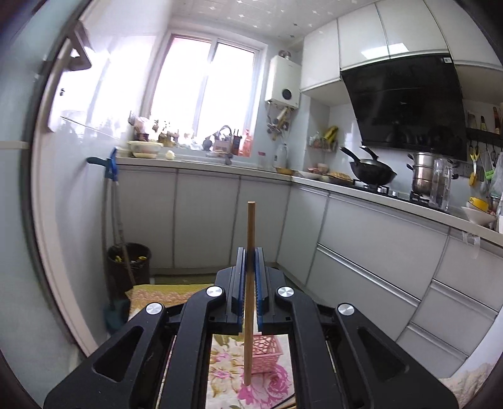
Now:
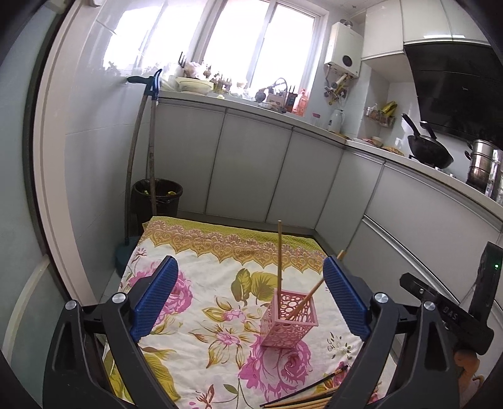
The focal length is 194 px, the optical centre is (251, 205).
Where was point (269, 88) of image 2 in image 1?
[215, 135]
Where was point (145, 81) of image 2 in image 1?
[103, 163]
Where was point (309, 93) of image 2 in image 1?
[252, 133]
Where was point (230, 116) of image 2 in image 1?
[182, 175]
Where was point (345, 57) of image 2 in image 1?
[284, 91]
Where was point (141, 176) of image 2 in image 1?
[111, 242]
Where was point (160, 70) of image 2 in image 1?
[115, 149]
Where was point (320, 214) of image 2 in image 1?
[278, 247]
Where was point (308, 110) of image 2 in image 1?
[253, 150]
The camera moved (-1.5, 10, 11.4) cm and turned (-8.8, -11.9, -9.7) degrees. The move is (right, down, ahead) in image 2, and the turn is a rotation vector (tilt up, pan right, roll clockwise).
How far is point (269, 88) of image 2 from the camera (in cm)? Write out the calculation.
Same point in image 1: (215, 135)
Lens distortion: too large to triangulate
Estimated depth ≈ 145.0 cm
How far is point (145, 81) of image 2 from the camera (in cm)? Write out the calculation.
Same point in image 1: (103, 163)
Lens distortion: too large to triangulate
Estimated depth ≈ 47.8 cm
